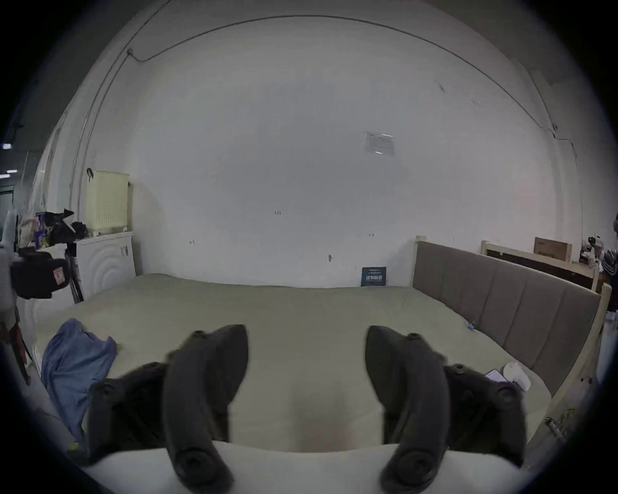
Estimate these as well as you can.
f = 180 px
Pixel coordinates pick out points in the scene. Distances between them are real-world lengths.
- How far from the point at column 302, row 113 is the point at column 366, row 189?
- 0.678 meters
- How far from the point at column 347, row 242 is the point at column 439, row 133?
- 1.193 meters
- How far from the point at column 201, row 310 is the point at column 194, row 236?
- 0.640 meters
- Is the point at column 439, row 133 less than 0.5 meters from the camera? (Y/N)
- N
